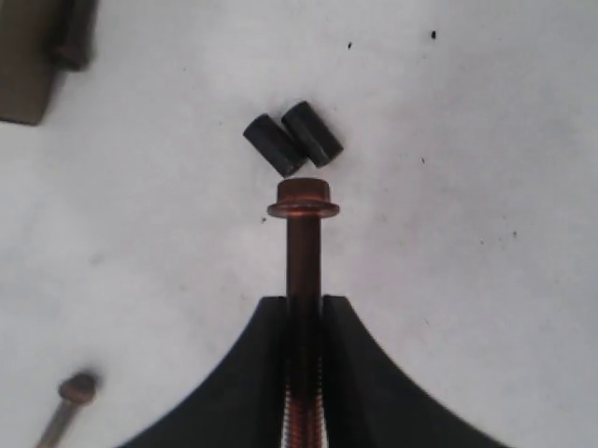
The surface at (548, 318) sits 263 mm from the camera.
The distance of the surface at (56, 74) from the surface at (149, 185) is about 98 mm.
Along the camera's viewing axis, the surface at (524, 258) is 265 mm out.
